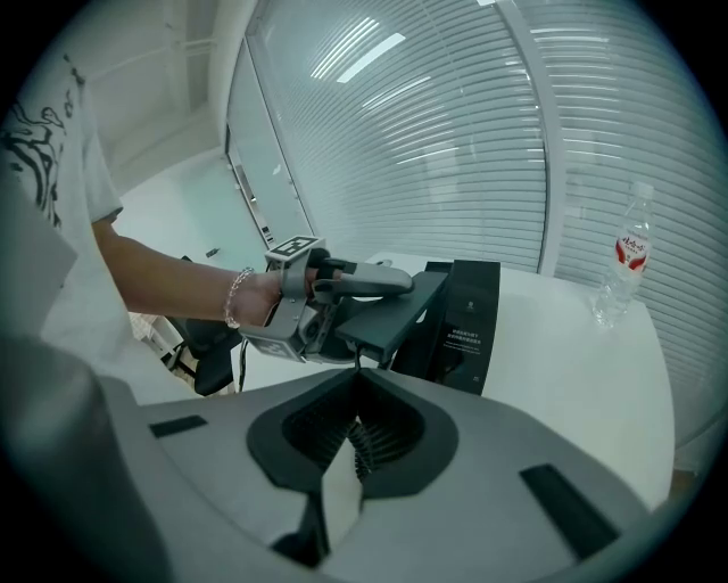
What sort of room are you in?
It looks like an office with glass walls and blinds.
please estimate depth for the spot at column 380, row 342
Tell me briefly.
Roughly 0.125 m.
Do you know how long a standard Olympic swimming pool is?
50 metres
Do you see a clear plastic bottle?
Yes
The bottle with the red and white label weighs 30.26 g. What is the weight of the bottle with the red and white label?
30.26 g
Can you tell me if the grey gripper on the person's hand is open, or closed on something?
Closed on something dark
